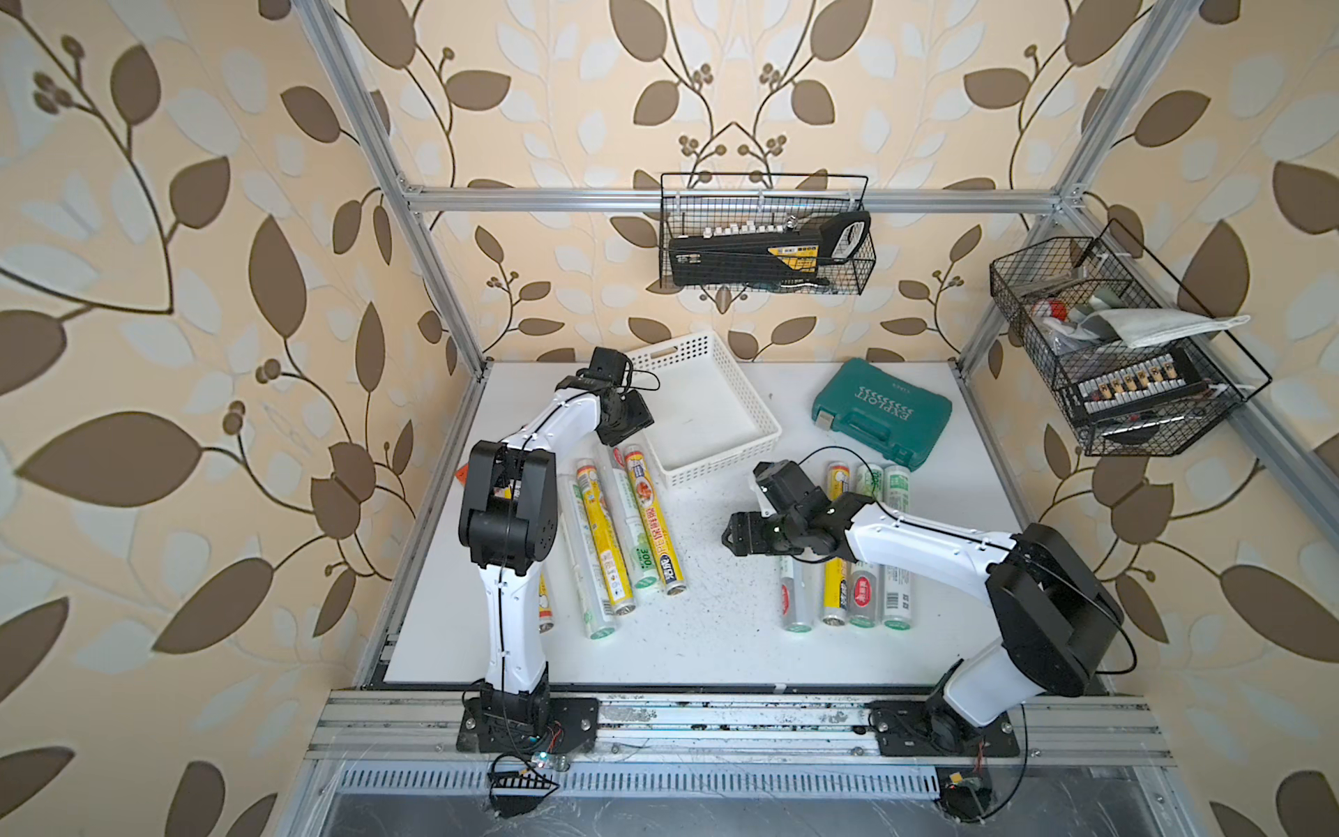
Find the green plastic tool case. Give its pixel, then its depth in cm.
(883, 414), 107.3 cm
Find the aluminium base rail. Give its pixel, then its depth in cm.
(348, 729), 75.9 cm
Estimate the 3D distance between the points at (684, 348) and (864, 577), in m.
0.616
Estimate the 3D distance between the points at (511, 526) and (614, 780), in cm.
42.8
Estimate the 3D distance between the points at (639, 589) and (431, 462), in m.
0.549
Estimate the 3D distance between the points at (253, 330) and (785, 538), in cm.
75.7
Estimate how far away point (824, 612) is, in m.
0.839
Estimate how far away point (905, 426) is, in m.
1.062
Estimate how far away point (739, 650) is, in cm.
82.7
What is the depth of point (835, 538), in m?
0.636
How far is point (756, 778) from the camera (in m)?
0.716
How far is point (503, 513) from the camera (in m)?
0.568
